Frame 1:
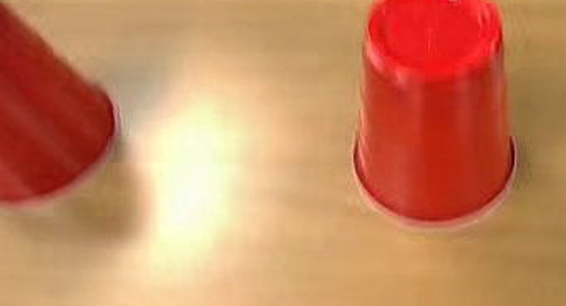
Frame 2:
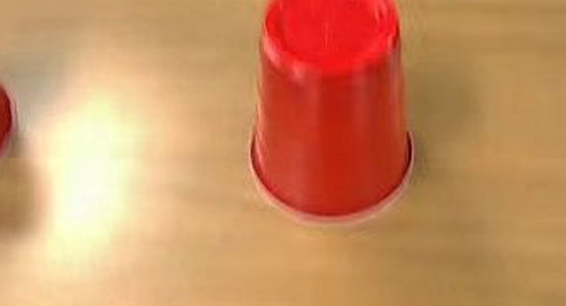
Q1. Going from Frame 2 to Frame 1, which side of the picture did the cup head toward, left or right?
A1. Right.

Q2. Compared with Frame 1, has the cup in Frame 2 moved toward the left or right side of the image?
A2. Left.

